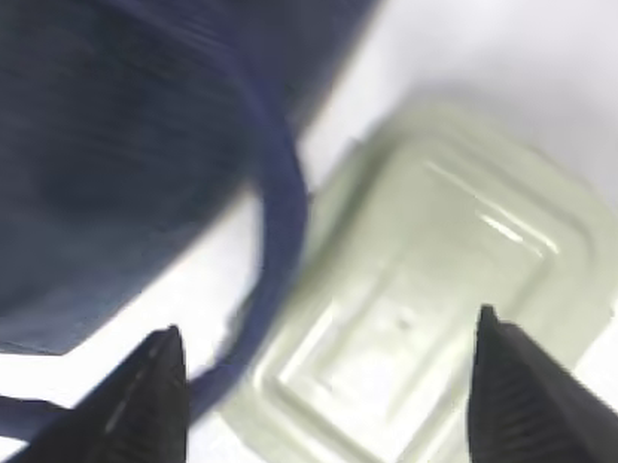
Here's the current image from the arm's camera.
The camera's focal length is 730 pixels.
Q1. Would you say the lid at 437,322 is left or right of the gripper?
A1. I'm going with right.

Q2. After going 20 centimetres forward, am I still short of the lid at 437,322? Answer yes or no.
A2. no

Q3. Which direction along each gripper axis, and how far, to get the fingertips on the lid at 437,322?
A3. You'd move 3.9 centimetres right, 6.1 centimetres down and 11.0 centimetres forward.

